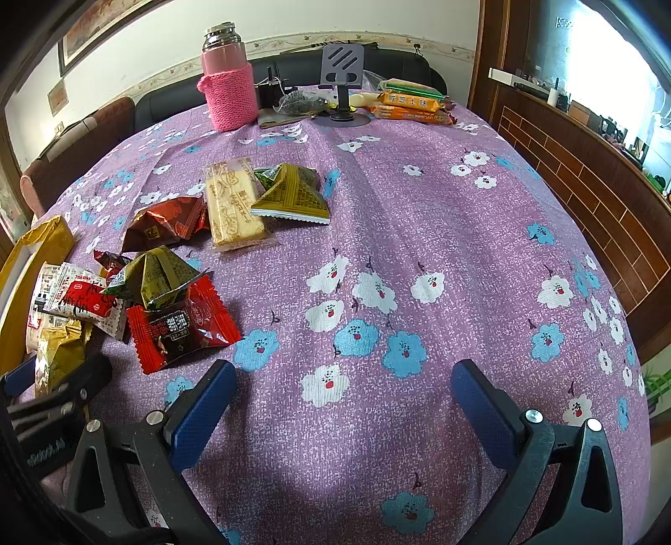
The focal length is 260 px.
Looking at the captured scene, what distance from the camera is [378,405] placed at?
99mm

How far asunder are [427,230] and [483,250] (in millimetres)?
38

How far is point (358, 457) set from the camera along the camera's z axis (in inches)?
3.39

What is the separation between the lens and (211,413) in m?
0.08

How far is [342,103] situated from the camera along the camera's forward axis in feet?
1.01

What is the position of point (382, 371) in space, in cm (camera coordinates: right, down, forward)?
(1.7, 3.6, 10.7)

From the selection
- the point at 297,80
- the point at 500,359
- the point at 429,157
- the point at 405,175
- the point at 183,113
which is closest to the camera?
the point at 500,359

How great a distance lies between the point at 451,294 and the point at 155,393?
0.17 m

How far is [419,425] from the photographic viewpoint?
0.305 feet

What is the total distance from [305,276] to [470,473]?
13.0 cm

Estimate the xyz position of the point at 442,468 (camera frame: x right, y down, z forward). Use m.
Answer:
(0.041, 0.074, 0.080)

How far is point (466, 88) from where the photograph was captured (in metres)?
1.07

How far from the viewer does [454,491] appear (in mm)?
73

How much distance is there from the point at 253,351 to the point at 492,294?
130mm

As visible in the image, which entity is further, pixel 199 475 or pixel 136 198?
pixel 136 198

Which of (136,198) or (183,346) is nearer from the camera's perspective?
(183,346)

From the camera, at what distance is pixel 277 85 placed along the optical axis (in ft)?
1.08

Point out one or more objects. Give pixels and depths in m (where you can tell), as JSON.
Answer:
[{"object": "olive packet", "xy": [294, 192], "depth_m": 0.161}, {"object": "grey phone stand", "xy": [341, 71], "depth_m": 0.257}, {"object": "biscuit bar", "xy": [234, 205], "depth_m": 0.160}, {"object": "pink bottle", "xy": [228, 79]}]
